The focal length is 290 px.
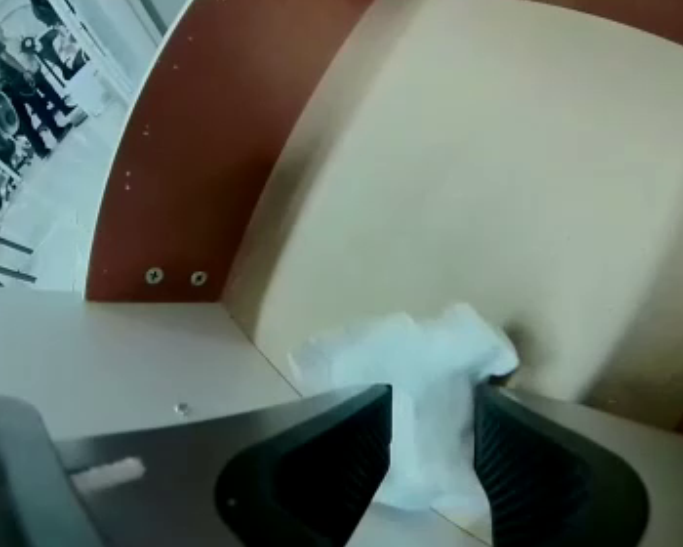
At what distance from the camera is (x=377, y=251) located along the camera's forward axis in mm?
157

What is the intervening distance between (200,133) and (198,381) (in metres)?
0.140

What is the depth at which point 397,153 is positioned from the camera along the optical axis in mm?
153

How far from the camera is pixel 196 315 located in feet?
0.706

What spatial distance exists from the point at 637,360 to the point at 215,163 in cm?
24.9

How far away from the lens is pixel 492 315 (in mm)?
118

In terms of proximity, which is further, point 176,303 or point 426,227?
point 176,303

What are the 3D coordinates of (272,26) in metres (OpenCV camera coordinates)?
(-0.053, -0.148, 0.154)

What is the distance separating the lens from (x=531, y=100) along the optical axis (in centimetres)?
10.7

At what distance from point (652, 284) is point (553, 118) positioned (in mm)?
89

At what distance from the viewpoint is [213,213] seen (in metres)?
0.205

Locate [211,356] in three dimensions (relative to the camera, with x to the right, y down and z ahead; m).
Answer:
(-0.082, 0.051, 0.189)

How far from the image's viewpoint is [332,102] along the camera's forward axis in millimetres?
186

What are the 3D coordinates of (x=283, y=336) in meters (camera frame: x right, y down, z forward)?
(-0.038, 0.041, 0.198)

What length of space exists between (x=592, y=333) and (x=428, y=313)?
0.075 metres

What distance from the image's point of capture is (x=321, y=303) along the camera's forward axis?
180mm

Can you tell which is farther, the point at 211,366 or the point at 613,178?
the point at 211,366

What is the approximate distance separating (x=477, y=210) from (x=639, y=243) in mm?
74

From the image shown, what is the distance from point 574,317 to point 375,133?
144mm

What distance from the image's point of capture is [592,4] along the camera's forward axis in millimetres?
77

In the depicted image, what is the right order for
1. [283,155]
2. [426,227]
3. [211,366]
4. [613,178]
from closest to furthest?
[613,178] < [426,227] < [211,366] < [283,155]

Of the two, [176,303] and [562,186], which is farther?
[176,303]

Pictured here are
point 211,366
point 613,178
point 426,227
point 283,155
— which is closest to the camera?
point 613,178
